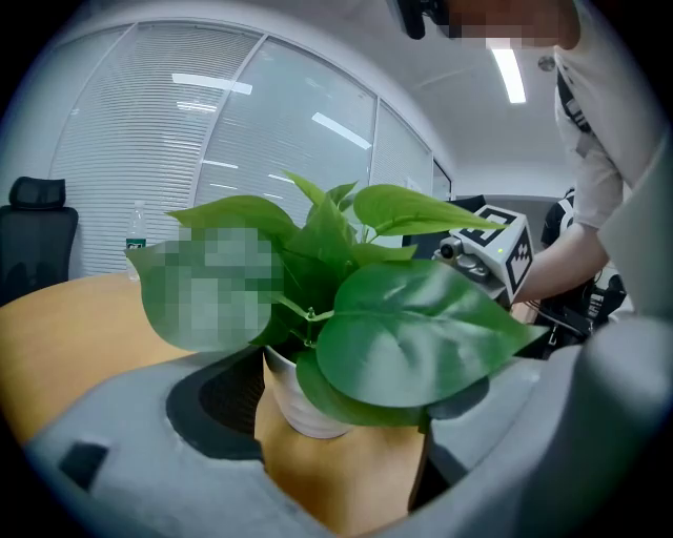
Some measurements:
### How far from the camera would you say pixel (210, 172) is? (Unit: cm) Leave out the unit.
59

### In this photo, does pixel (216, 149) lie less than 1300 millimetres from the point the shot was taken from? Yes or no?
yes

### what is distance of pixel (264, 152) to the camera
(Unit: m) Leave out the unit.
0.72

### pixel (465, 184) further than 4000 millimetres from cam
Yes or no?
no

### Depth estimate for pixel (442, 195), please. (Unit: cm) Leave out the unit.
219

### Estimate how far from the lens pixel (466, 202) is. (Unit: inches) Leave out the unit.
24

